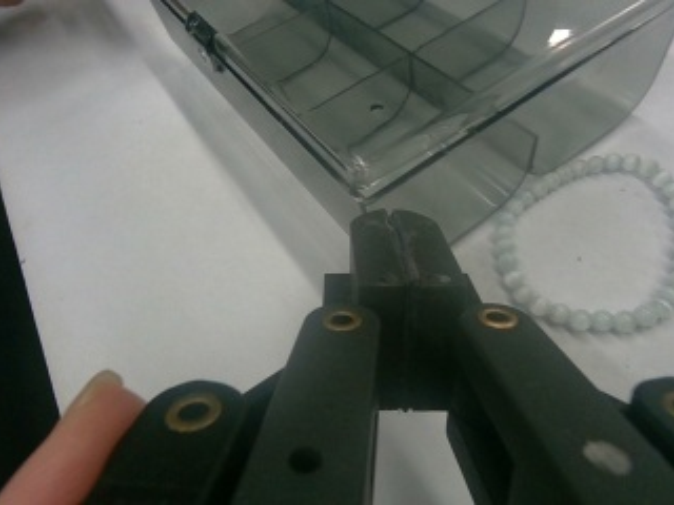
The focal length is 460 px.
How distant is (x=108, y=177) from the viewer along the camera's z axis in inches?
8.01

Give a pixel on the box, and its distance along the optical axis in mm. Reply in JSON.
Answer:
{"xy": [418, 72], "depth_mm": 198}

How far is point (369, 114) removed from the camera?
191mm

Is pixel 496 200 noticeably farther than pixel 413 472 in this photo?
Yes

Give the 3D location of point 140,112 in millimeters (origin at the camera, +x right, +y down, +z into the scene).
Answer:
(-96, -68, 226)

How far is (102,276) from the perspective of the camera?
0.172m

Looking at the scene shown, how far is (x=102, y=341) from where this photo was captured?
6.15 inches

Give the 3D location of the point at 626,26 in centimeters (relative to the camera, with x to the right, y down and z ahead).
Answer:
(8.3, -6.5, 12.7)

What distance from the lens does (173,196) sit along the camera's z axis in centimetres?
18.9

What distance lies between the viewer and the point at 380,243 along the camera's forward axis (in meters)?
0.090

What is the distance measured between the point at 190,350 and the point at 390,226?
0.085 meters

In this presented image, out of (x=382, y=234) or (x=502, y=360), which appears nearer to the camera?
(x=502, y=360)

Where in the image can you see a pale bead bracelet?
[595,243]

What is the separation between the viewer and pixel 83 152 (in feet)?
0.713

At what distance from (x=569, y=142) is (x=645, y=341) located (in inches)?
2.78

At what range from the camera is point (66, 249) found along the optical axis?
0.604 ft

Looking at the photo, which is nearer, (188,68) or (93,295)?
(93,295)

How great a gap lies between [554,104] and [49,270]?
0.617 feet

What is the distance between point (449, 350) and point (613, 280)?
85 mm
